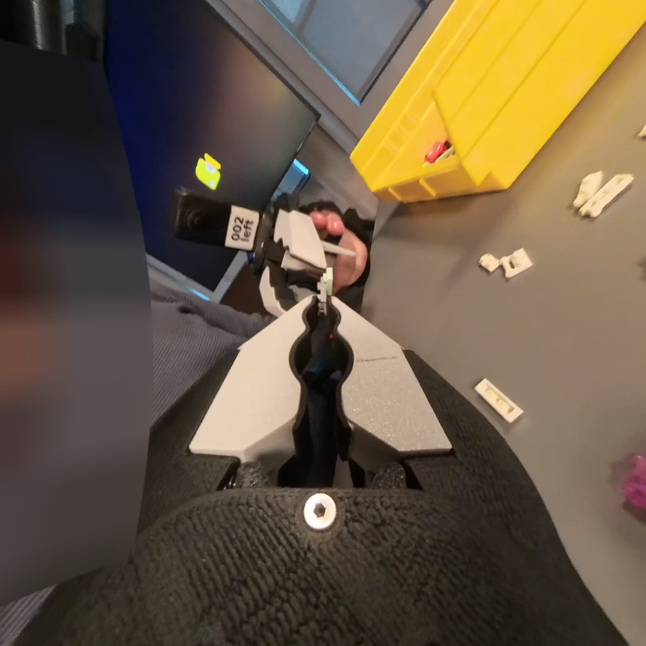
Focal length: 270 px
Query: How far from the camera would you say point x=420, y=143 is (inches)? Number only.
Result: 14.4
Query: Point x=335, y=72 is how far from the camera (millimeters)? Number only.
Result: 2288
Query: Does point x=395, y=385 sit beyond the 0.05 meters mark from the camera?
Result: yes
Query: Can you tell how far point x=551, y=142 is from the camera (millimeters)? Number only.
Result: 209
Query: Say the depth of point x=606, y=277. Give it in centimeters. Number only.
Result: 12.8
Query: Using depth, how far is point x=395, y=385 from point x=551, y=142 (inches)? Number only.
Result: 10.1
